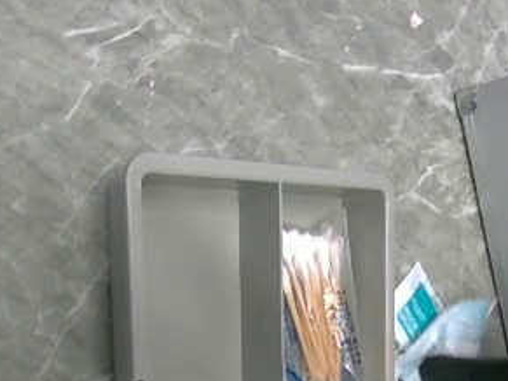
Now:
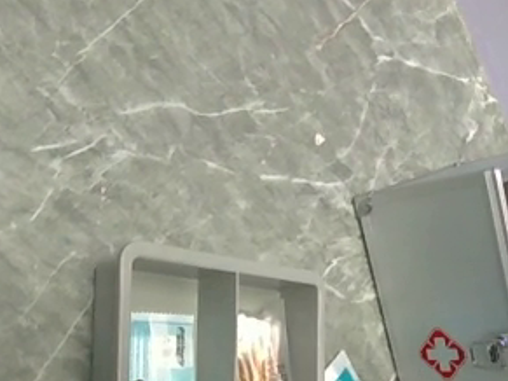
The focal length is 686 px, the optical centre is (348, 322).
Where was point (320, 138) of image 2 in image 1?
[417, 20]
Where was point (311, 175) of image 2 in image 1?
[405, 65]
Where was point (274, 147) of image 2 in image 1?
[361, 30]
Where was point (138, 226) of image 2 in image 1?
[195, 127]
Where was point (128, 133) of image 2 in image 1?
[181, 14]
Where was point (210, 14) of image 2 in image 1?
out of view
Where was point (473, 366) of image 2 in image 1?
out of view
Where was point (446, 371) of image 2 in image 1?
out of view
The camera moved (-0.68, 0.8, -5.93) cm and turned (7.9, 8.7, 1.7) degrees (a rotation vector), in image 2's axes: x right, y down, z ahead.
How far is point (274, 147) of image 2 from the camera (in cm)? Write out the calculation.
Same point in image 1: (361, 30)
Lens distortion: small
With the camera's turn undone = (361, 30) rotated by (-7.9, -8.7, -1.7) degrees = (251, 135)
Shift in x = 251 − 274 = -23 px
Pixels from centre = 251 − 348 = -97 px
Depth = (focal length × move right − pixels from centre × move ahead) / shift = (686 × (-0.68) − (-97) × (-5.93)) / (-23) = (-466.48 − 575.21) / (-23) = -1041.69 / (-23) = 45.3 cm
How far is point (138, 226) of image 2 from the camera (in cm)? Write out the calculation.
Same point in image 1: (195, 127)
Lens distortion: small
With the camera's turn undone = (195, 127) rotated by (-7.9, -8.7, -1.7) degrees = (83, 226)
Shift in x = 83 − 138 = -55 px
Pixels from centre = 83 − 348 = -265 px
Depth = (focal length × move right − pixels from centre × move ahead) / shift = (686 × (-0.68) − (-265) × (-5.93)) / (-55) = (-466.48 − 1571.45) / (-55) = -2037.93 / (-55) = 37.1 cm
